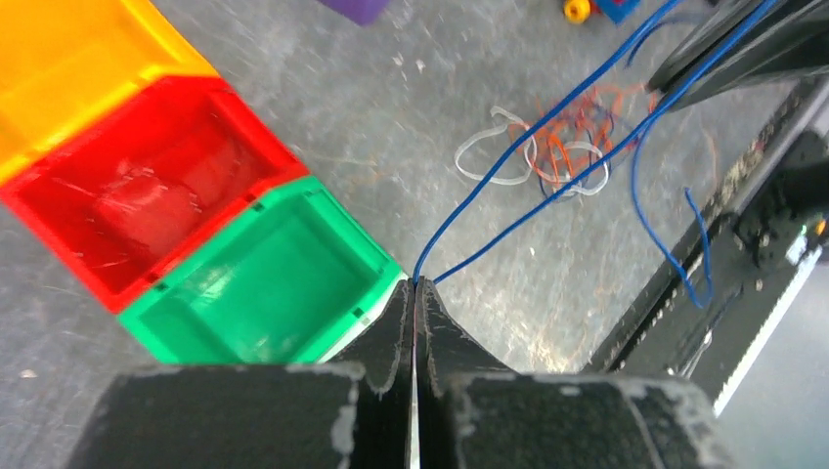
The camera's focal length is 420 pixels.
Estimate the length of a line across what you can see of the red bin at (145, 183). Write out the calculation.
Real size ≈ 17.9 cm
Opposite edges: (55, 253), (249, 110)
Apparent size = sqrt((249 - 55)^2 + (253 - 110)^2) = 241 px
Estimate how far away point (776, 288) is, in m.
0.509
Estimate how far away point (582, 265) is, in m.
0.463
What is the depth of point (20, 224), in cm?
35.6
